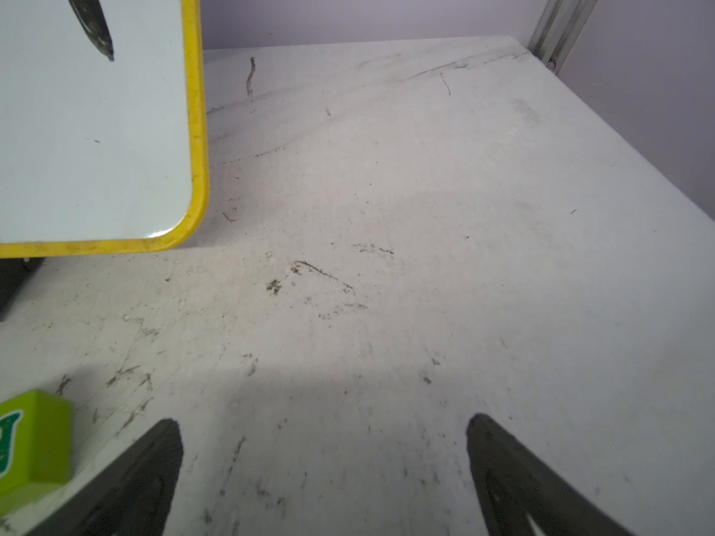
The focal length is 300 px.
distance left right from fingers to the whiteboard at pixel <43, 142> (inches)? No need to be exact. Left: 5 inches
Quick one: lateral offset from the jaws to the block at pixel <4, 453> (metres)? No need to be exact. Left: 0.10 metres
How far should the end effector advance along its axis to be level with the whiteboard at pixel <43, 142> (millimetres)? 70 millimetres
